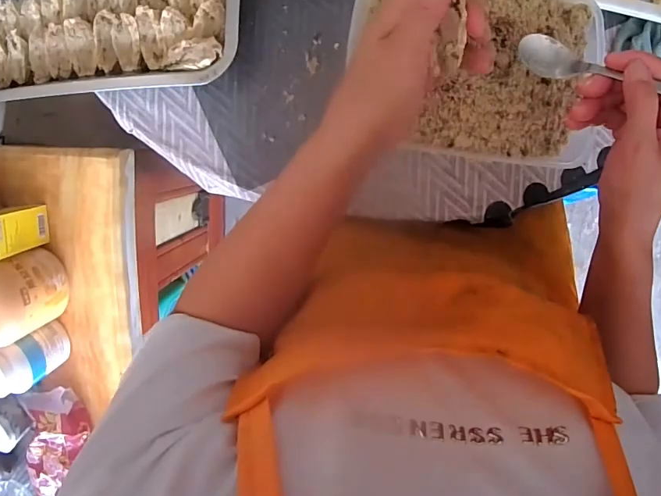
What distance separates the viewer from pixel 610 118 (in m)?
0.285

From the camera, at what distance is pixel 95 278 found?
0.624 m

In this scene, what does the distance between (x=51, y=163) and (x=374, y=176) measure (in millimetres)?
478

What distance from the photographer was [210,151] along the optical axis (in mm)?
438

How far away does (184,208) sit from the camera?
921mm

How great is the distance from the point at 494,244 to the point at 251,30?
0.302 metres

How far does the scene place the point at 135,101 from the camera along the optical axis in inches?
16.91

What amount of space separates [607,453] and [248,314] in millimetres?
243

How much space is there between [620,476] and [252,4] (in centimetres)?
46.0

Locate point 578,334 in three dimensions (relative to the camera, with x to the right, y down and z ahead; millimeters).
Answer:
(155, 59, 273)

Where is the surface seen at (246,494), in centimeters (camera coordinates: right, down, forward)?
(-3.7, 10.4, 18.1)

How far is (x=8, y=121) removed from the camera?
117.7cm

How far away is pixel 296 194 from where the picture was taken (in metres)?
0.291

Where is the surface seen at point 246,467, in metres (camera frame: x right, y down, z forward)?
(-0.038, 0.096, 0.192)

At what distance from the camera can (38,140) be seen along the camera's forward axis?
1.189 m

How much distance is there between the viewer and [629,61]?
0.235 metres
